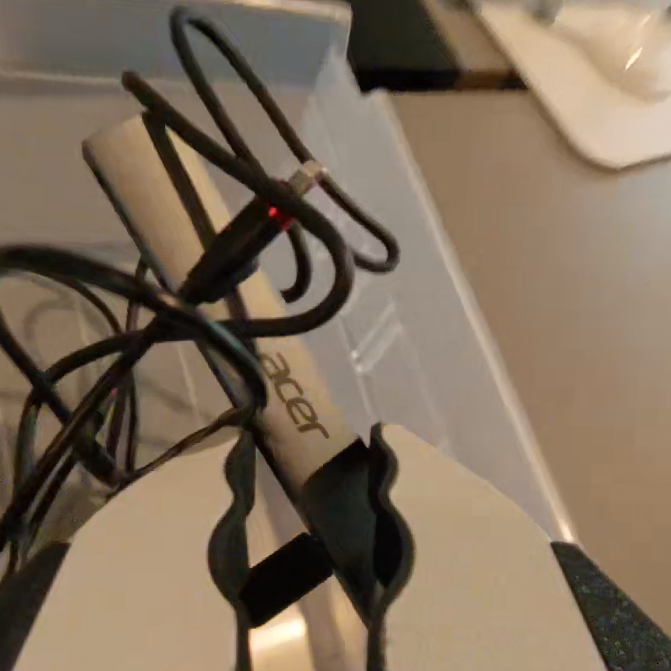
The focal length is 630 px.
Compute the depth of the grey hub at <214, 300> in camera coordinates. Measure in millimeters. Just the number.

129

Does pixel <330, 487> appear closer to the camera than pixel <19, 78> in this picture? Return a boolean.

true

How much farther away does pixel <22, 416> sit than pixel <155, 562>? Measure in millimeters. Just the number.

132

